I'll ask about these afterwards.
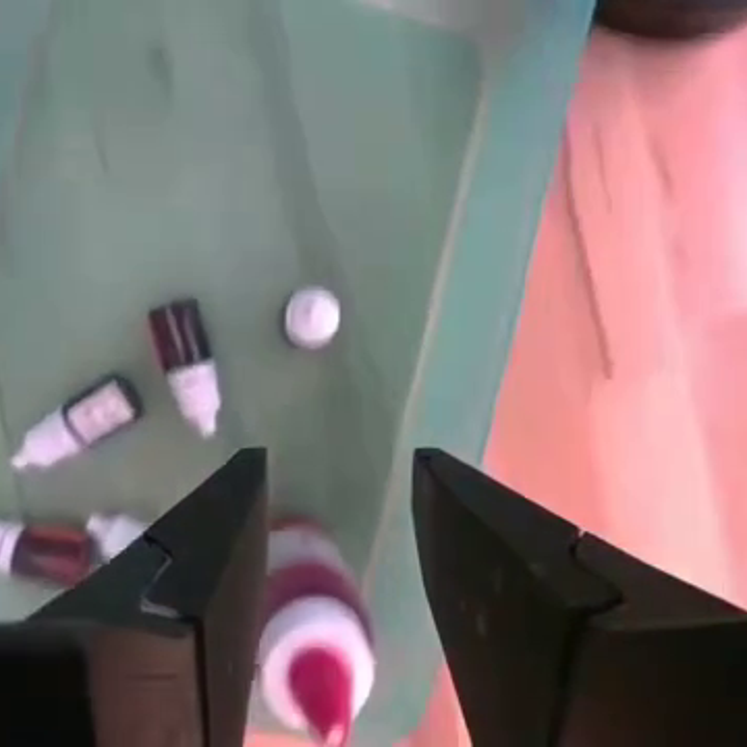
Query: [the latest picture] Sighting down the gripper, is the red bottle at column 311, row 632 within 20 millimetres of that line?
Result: Nope
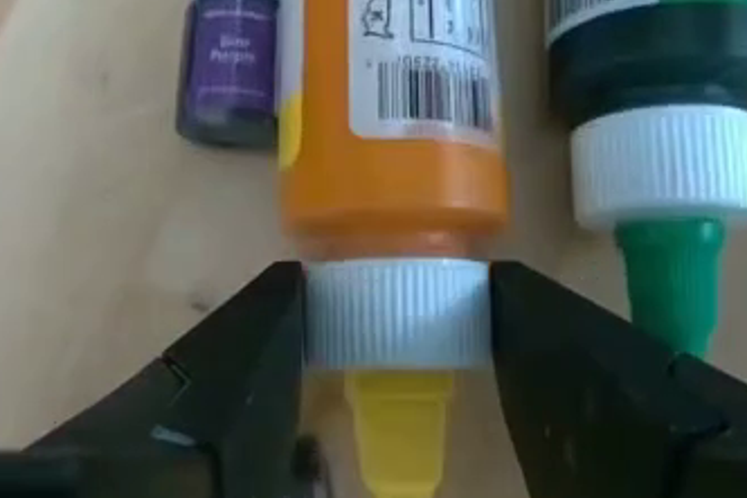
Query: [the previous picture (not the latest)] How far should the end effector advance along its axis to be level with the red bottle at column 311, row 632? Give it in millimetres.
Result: 34 millimetres
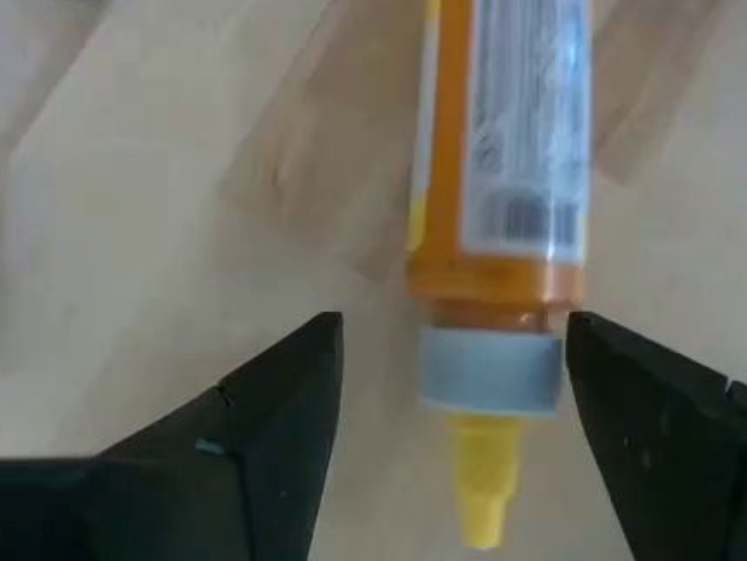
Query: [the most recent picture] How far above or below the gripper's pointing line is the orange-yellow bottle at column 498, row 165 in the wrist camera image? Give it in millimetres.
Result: Up 34 millimetres
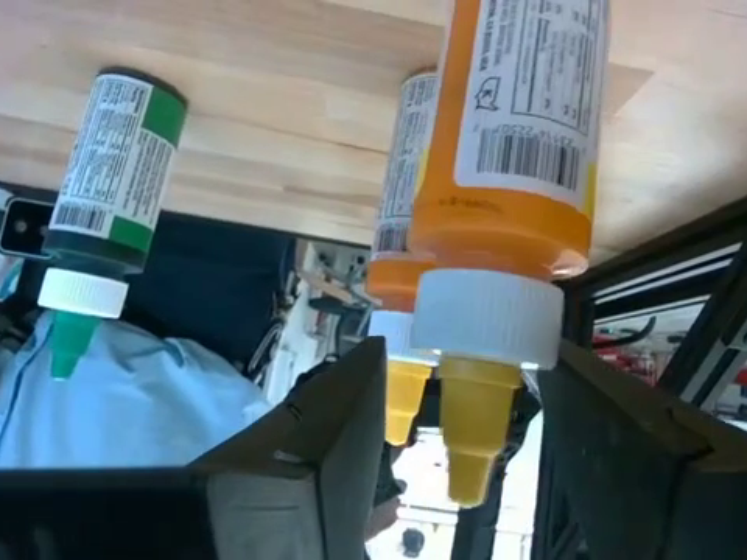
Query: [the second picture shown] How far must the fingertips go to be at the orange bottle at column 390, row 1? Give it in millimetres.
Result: 45 millimetres
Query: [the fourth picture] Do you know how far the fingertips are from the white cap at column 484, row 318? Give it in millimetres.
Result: 25 millimetres
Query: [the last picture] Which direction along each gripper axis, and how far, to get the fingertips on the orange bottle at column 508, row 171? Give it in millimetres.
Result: Right 4 millimetres; up 42 millimetres; back 5 millimetres
